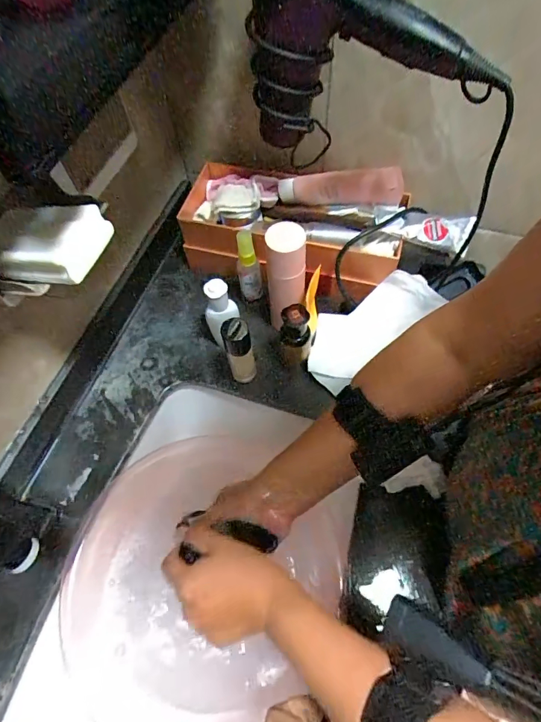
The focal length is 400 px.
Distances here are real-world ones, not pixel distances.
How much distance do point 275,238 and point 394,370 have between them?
0.20 m

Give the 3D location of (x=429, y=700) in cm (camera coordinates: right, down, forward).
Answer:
(10.1, 21.7, 25.7)

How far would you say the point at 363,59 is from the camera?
44.5 cm

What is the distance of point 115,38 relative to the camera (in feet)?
1.03

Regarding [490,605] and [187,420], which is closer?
[490,605]

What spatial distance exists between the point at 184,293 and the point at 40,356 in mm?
229

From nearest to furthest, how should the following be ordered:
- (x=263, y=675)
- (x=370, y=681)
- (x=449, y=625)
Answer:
(x=370, y=681) → (x=449, y=625) → (x=263, y=675)

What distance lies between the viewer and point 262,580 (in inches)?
13.83

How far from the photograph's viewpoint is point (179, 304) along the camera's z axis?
63.6 cm

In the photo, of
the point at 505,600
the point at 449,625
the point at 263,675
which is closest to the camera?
the point at 505,600

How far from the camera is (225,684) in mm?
446

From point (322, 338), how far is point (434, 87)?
1.103 feet

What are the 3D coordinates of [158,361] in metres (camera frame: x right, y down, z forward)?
(-0.164, 0.001, 0.589)

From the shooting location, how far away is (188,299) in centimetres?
64.1

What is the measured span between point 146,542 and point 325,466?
284mm

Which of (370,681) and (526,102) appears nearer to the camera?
(370,681)

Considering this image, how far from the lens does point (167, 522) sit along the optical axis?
54.2 cm

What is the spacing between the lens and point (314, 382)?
551 mm

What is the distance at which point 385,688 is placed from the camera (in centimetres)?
27.1

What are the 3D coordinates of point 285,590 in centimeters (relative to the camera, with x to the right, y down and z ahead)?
(1.3, 19.7, 34.5)

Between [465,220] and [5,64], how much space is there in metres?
0.53

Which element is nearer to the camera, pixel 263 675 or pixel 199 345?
pixel 263 675

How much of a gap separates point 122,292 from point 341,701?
1.882 feet
